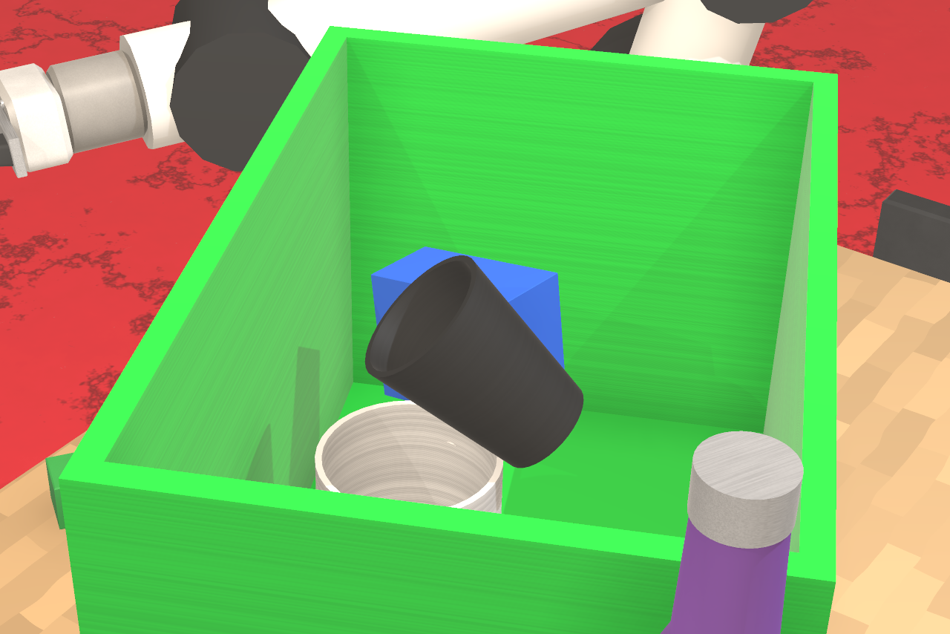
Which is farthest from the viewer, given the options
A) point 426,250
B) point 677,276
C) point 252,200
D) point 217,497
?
point 677,276

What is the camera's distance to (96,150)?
9.655ft

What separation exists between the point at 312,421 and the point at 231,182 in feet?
6.527

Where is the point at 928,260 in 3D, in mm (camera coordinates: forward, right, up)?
(2203, 573, 72)

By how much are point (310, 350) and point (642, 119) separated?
20.6cm

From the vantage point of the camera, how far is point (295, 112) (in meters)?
0.820

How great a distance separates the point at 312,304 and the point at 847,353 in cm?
35.1

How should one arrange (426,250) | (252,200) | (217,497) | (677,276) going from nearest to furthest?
1. (217,497)
2. (252,200)
3. (426,250)
4. (677,276)

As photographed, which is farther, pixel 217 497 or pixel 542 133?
pixel 542 133

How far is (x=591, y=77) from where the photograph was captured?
880 mm

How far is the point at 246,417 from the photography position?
2.560 ft

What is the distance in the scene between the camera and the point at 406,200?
938 millimetres

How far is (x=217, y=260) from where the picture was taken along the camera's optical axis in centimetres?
70.9

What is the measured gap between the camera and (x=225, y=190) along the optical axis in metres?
2.839

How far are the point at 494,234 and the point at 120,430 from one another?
1.194ft

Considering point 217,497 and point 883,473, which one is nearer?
point 217,497

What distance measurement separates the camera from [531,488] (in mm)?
935

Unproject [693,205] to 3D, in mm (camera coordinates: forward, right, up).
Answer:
(910, 114, 58)

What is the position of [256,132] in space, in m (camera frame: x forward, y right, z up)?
(1.053, -0.132, 0.111)

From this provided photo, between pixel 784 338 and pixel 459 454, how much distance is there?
0.564ft

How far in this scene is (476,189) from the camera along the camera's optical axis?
927mm

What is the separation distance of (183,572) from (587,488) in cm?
36.8

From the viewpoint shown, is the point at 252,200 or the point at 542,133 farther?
the point at 542,133
